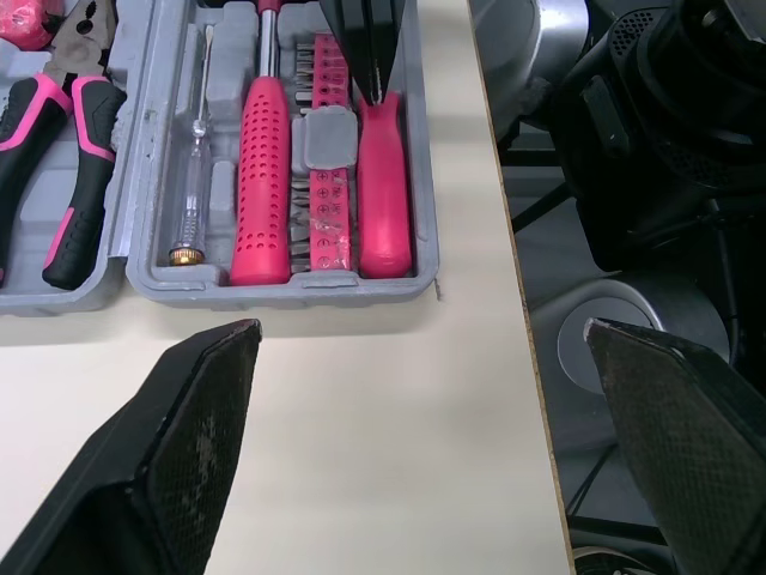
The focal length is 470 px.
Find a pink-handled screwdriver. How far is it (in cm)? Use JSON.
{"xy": [261, 248], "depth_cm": 18.1}
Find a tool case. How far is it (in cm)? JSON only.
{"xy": [156, 60], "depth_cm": 21.2}
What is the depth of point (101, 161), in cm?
19.3
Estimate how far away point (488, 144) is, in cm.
23.0
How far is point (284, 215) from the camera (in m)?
0.193
